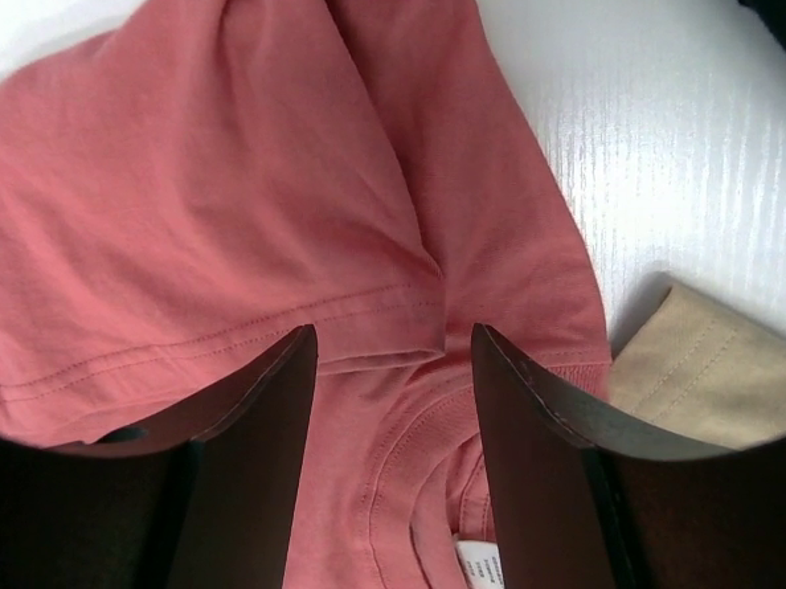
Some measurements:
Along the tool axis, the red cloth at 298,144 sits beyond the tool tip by 50 mm.
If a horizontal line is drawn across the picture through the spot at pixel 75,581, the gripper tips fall above it.
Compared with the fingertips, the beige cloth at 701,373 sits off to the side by 96 mm right.
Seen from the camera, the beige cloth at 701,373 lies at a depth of 158 mm.
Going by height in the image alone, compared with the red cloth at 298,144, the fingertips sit lower.
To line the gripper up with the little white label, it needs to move 34 mm right.
